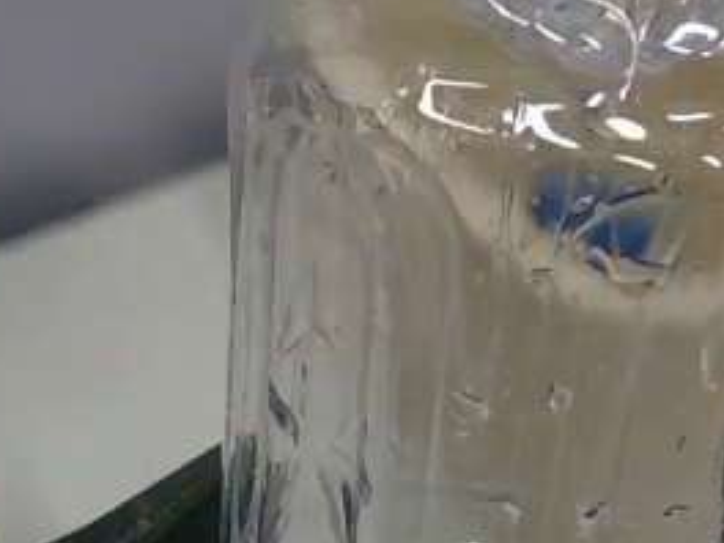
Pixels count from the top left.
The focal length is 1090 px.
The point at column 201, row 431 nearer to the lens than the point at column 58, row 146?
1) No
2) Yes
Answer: 2)
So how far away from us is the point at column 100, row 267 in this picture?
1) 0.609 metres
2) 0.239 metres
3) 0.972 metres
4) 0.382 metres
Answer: 1)
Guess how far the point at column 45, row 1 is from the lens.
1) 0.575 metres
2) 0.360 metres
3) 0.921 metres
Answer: 1)
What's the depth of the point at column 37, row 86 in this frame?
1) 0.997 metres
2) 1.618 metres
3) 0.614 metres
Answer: 3)
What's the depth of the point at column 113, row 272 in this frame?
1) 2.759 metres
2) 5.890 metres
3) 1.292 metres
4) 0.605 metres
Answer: 4)
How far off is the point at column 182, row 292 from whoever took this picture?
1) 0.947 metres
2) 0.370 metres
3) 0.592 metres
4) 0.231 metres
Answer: 3)
